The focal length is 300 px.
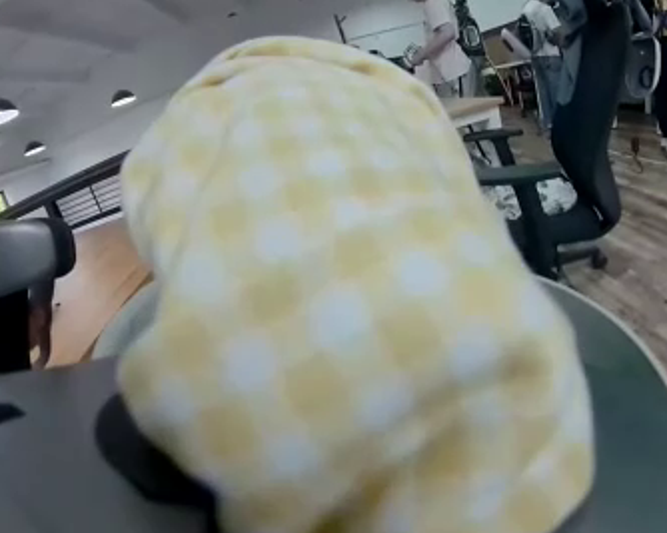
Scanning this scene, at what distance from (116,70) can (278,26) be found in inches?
128.17

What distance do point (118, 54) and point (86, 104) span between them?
3.997 ft

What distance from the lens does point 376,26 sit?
14.348 ft

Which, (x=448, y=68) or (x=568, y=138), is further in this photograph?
(x=448, y=68)

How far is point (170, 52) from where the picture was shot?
4.231 m

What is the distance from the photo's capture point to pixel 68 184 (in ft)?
3.718

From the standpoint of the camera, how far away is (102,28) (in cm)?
310.2

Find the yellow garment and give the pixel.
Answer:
(344, 338)

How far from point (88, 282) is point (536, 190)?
102.2cm

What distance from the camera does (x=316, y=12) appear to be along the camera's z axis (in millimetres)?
4168

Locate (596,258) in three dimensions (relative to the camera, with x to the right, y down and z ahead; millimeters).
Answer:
(1063, 29, 1005)

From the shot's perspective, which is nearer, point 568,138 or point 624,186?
point 568,138

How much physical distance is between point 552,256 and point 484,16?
4.687 meters

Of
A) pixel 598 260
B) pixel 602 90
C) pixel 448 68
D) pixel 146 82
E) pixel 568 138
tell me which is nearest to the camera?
pixel 602 90

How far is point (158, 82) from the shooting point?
4496 millimetres

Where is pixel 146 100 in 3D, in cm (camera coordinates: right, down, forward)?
(-363.8, -293.1, 464.9)

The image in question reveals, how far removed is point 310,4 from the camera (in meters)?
4.072

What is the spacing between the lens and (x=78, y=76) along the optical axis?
13.522ft
